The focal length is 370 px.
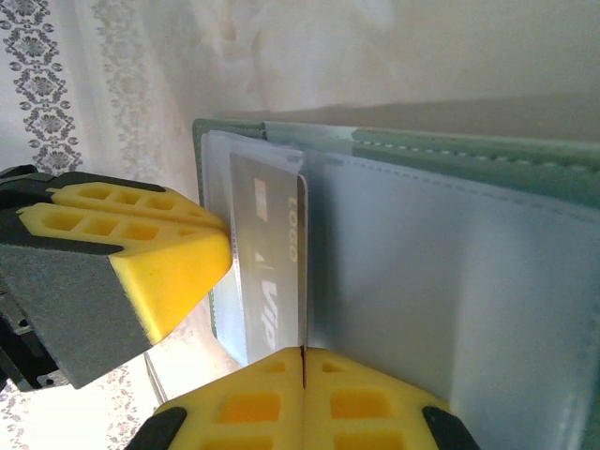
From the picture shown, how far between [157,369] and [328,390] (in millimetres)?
576

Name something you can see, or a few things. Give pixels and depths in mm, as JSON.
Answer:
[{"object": "top sleeve", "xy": [267, 253], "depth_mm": 104}]

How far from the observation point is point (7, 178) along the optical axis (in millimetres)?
143

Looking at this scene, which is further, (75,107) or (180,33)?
(75,107)

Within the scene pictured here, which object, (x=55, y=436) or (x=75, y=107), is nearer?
(x=75, y=107)

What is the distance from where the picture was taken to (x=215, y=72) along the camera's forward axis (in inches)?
5.50

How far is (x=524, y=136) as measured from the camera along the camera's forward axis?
0.051m

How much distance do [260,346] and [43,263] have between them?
69 mm

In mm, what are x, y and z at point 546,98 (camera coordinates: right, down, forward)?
(32, -17, 48)

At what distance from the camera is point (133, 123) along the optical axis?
31.5cm

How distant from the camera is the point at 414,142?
0.213ft

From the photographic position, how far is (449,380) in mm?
65

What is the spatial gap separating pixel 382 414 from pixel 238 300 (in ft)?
0.248

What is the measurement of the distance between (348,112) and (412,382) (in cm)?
5.7

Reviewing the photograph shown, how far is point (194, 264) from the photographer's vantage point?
12.2 cm

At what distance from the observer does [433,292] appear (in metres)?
0.063

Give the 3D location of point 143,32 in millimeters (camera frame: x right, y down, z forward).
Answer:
(-95, -120, 222)

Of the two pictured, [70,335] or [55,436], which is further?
[55,436]
